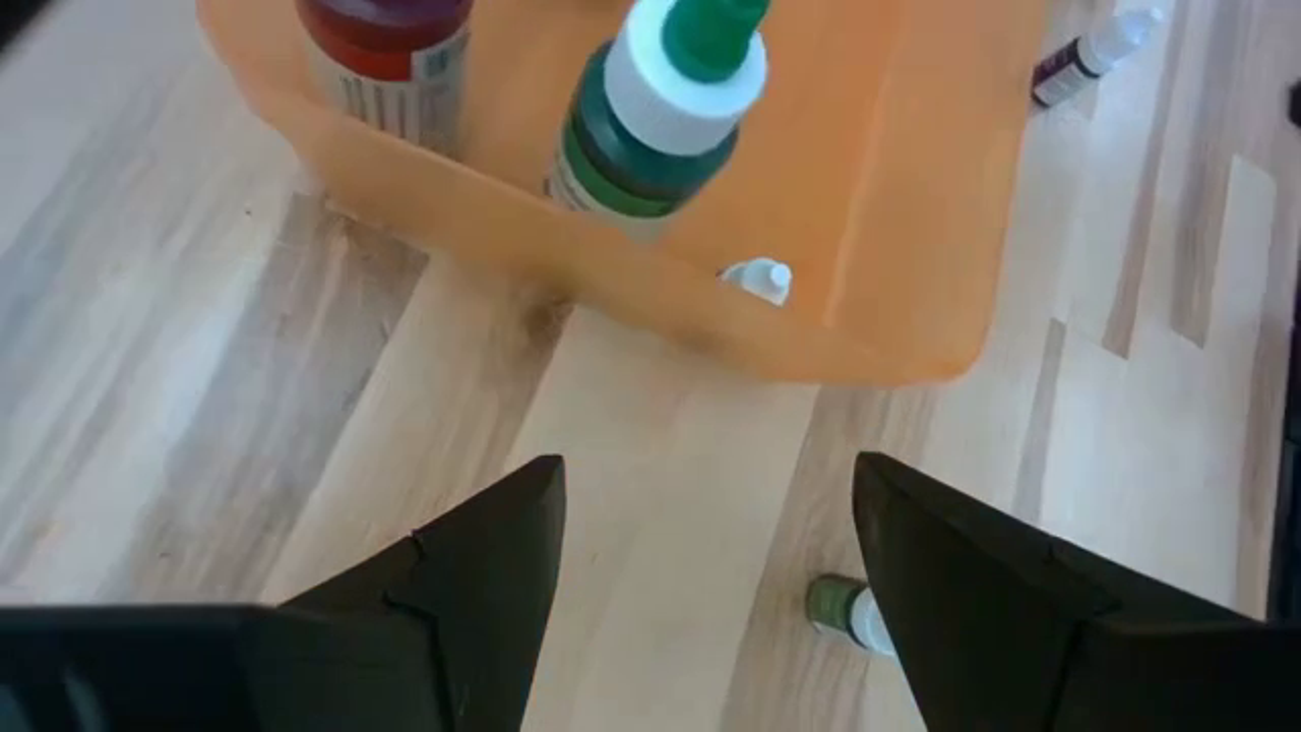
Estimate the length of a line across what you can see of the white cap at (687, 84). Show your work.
True size ≈ 2.6 cm
Edge pixels: (610, 55), (747, 107)
Apparent size = √((747 - 610)² + (107 - 55)²) = 147 px
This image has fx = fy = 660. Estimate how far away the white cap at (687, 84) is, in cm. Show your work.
Depth = focal length · true size / apparent size = 660 · 2.6 / 147 = 11.7 cm
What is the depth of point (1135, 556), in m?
0.261
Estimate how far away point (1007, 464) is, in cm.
24.7
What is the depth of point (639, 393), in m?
0.205
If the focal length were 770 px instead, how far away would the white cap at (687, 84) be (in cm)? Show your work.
Depth = focal length · true size / apparent size = 770 · 2.6 / 147 = 13.6 cm
